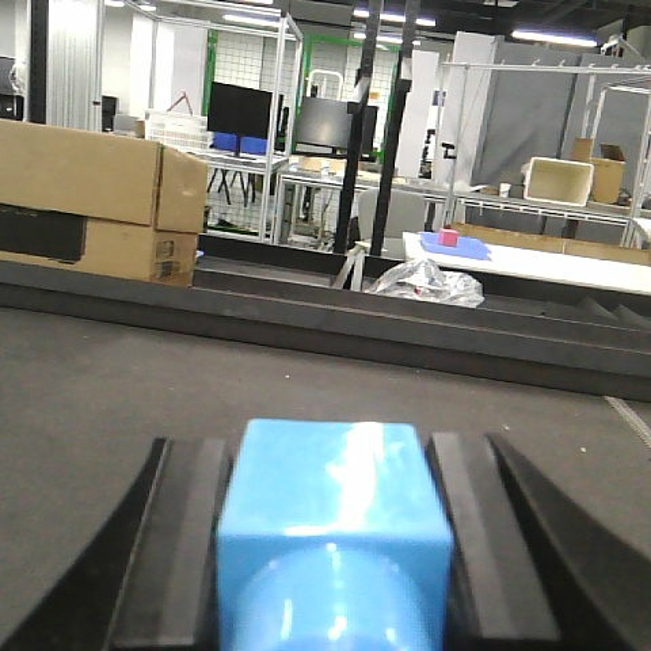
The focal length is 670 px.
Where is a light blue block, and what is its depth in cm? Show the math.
Pixel: (332, 509)
Opposite edges: (217, 535), (452, 535)
Size in pixels = 452 − 217 = 235 px
Actual size ≈ 2.9 cm
Depth = focal length × actual size / size in pixels = 670 × 2.9 / 235 = 8.3 cm
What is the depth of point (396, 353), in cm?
103.5
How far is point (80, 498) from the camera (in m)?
0.61
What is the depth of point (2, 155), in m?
1.04
